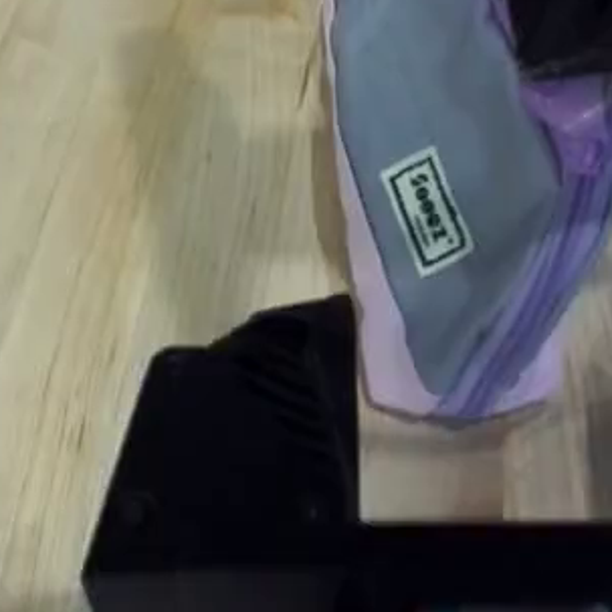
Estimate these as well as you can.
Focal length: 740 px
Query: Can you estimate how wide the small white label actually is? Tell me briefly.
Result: I'd say 19 mm.
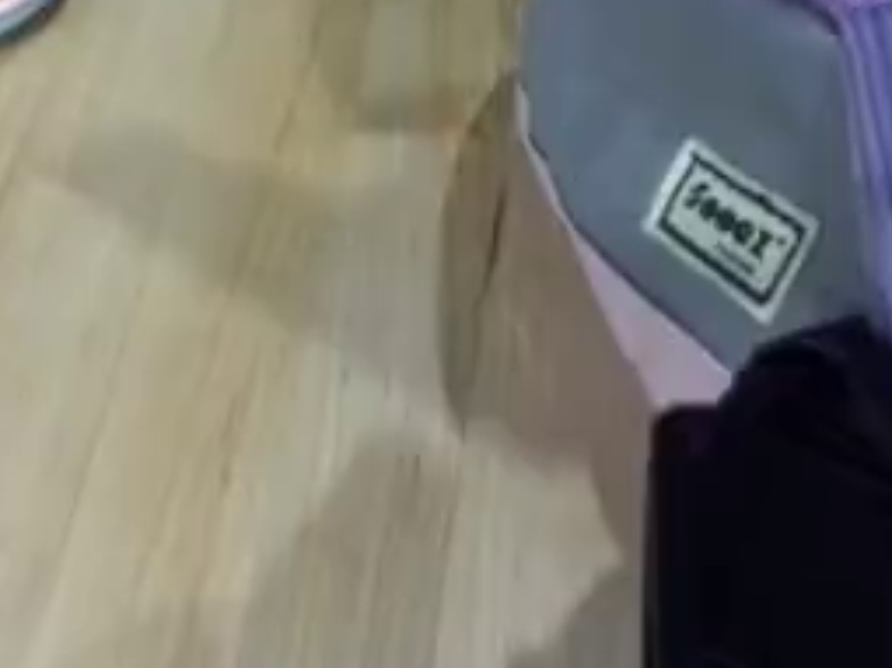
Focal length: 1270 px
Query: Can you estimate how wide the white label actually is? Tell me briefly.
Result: I'd say 18 mm.
